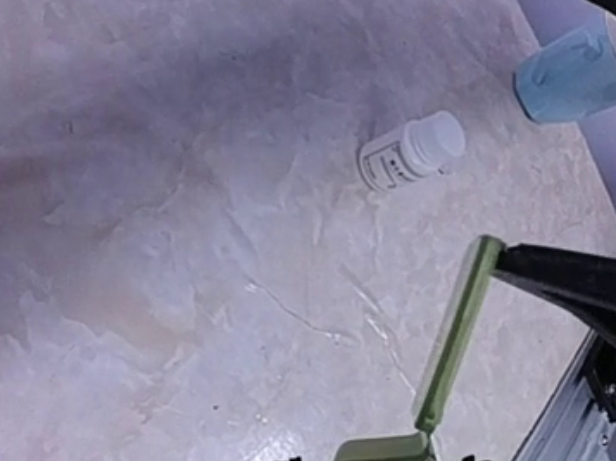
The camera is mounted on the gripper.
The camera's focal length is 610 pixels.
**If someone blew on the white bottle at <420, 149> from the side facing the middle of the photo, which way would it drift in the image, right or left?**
Right

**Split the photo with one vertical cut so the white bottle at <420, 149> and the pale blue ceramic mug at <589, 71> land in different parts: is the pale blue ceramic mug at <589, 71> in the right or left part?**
Right

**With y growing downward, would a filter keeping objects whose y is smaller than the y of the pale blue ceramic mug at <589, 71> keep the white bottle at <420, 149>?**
No

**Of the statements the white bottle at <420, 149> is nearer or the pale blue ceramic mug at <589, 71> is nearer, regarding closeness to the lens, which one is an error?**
The pale blue ceramic mug is nearer

